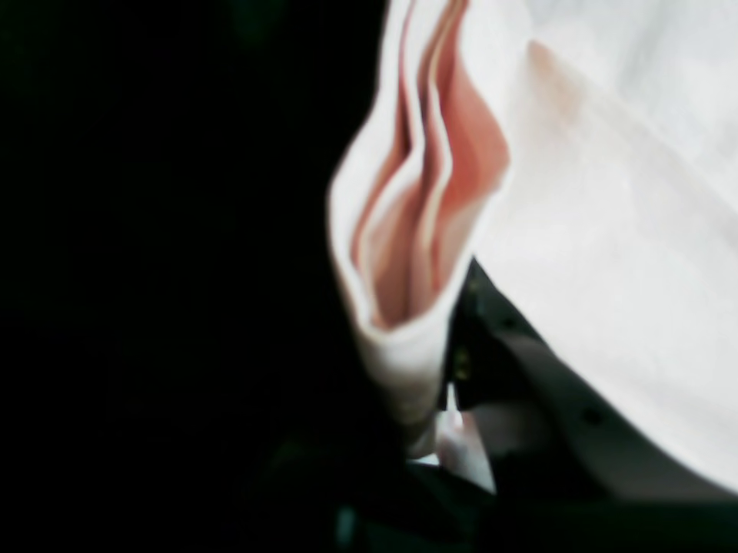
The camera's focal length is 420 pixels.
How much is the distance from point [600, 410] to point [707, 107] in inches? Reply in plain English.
approx 6.2 inches
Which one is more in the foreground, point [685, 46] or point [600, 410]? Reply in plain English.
Point [600, 410] is nearer.
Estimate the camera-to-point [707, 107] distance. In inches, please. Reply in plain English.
Around 5.8 inches.
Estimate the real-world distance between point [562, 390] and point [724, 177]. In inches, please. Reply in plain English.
About 5.6 inches apart.
